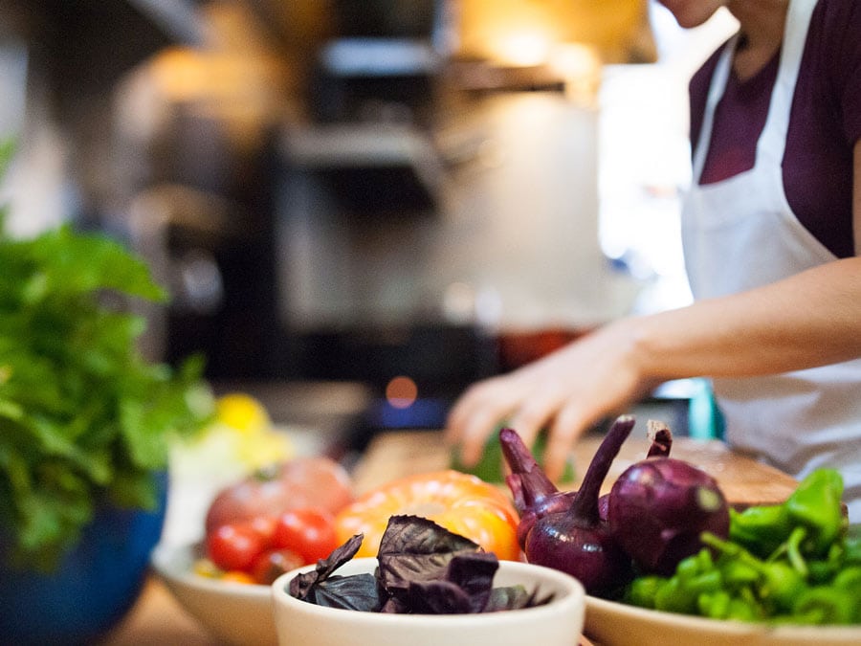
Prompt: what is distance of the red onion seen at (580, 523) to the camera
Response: 57.5 cm

